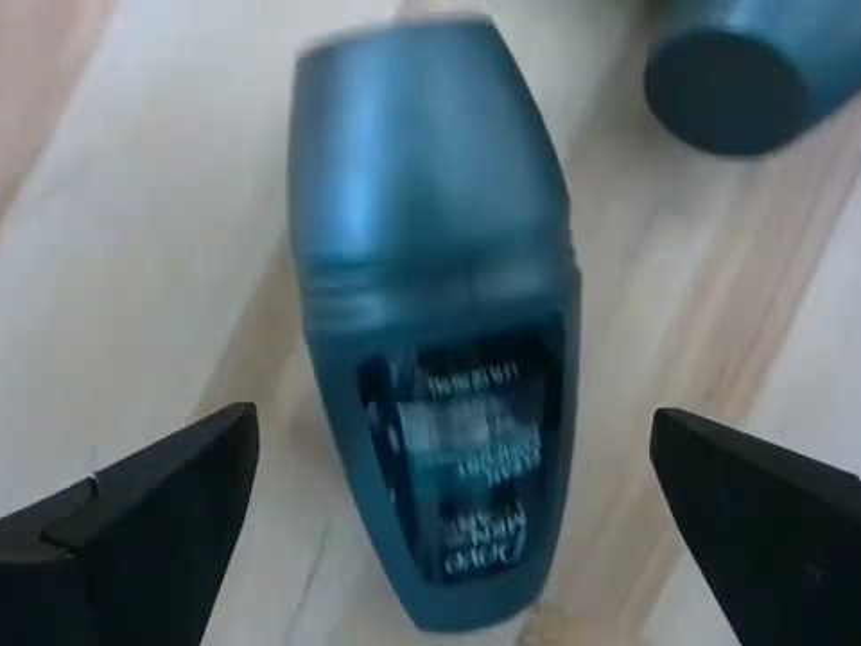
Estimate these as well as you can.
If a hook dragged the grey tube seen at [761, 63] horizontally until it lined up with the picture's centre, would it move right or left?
left

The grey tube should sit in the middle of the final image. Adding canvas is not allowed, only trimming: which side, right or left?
left

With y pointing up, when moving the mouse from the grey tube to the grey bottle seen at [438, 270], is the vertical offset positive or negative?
negative

